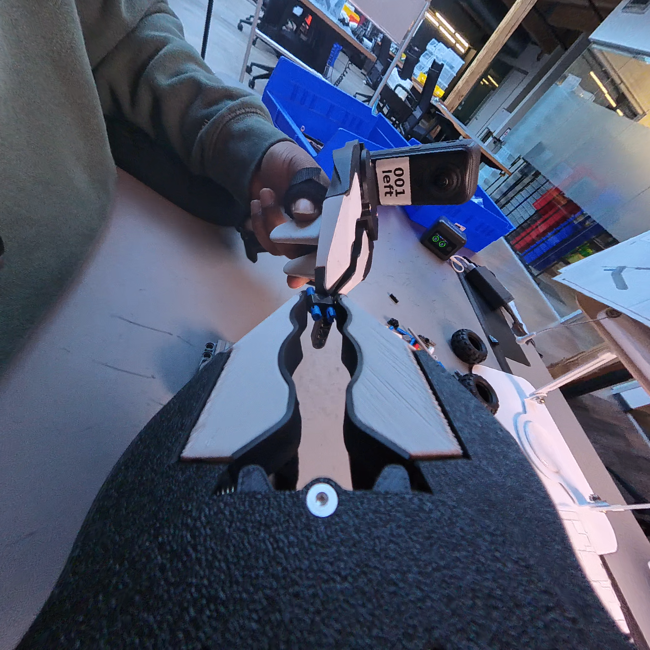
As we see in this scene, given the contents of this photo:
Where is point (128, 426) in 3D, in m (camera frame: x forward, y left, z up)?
(0.167, 0.120, -0.062)

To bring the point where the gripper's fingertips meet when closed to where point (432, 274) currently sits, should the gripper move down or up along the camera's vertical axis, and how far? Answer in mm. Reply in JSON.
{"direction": "up", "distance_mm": 84}

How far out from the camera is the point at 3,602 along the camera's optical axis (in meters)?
0.11

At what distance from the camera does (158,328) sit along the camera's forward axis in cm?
20.9

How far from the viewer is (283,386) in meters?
0.08

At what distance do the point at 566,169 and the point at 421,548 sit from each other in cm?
584.1

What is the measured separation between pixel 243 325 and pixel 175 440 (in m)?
0.19

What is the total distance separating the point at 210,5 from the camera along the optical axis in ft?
5.64

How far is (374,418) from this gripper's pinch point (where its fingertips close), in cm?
9.1

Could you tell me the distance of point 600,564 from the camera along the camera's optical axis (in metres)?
0.29

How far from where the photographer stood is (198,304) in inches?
9.40

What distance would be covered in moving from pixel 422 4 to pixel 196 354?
2.69 metres

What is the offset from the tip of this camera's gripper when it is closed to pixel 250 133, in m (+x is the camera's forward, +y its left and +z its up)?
(0.093, 0.067, 0.157)

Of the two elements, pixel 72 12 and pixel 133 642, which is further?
pixel 72 12

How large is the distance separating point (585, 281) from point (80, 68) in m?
0.51

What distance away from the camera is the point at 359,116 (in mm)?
616

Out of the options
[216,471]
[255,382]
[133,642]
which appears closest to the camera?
[133,642]

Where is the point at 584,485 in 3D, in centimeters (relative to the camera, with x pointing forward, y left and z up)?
(37.0, -35.3, -21.9)

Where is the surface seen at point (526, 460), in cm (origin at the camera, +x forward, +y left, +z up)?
(6.2, -4.6, -3.1)

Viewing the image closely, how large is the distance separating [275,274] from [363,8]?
246.7 centimetres

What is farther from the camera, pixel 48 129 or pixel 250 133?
pixel 250 133

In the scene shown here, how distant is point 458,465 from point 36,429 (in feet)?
0.68

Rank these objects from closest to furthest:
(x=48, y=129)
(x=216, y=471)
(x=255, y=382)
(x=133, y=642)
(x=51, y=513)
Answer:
(x=133, y=642), (x=216, y=471), (x=255, y=382), (x=51, y=513), (x=48, y=129)

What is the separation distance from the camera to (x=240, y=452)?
64 mm

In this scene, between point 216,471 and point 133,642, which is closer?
point 133,642

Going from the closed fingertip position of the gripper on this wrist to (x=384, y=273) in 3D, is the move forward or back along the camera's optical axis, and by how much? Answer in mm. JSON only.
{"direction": "forward", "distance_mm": 284}

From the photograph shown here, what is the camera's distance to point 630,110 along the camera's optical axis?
3.61m
